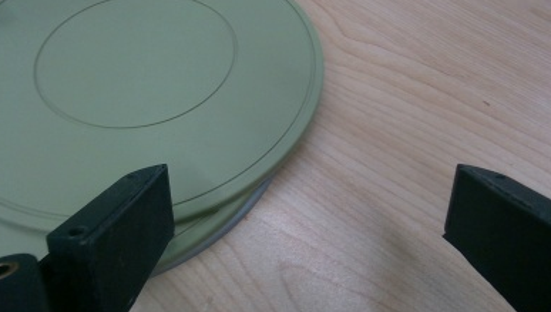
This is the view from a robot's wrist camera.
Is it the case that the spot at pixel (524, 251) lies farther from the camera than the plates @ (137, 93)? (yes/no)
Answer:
No.
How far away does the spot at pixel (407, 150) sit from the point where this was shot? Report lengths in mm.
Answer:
Looks like 136 millimetres.
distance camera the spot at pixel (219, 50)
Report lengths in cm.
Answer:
Its depth is about 12.8 centimetres.
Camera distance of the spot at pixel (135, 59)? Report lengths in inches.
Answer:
It's about 4.8 inches away.
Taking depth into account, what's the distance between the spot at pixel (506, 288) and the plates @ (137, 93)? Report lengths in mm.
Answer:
About 122 millimetres, straight-line.
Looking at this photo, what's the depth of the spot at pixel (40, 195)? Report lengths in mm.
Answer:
Somewhere near 91 millimetres.
